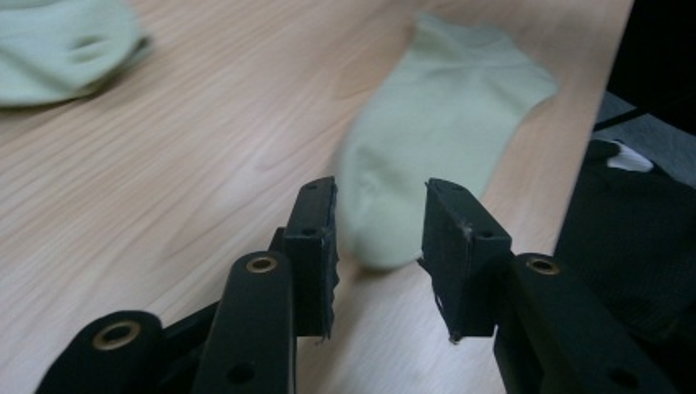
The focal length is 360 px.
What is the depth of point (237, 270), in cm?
6.9
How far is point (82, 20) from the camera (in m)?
0.16
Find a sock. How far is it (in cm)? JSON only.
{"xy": [439, 119], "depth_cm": 18.8}
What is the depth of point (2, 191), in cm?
12.6
